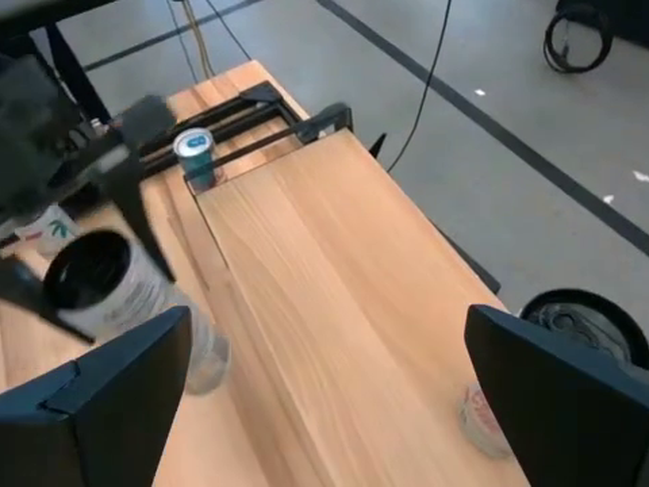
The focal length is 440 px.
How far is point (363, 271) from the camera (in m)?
0.415
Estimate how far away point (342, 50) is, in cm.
227.3
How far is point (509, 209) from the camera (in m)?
1.583
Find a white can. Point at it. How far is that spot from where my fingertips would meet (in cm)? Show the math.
Where the fingertips would meet: at (334, 321), depth ≈ 10.9 cm
White can: at (54, 229), depth ≈ 52.3 cm
Forward = object depth − fingertip depth = 52.3 − 10.9 = 41.4 cm
Right of the fingertips ≈ -29.2 cm
Down from the fingertips ≈ -3.9 cm
Distance = √(forward² + right² + down²) = √(41.4² + (-29.2)² + (-3.9)²) = 50.8 cm
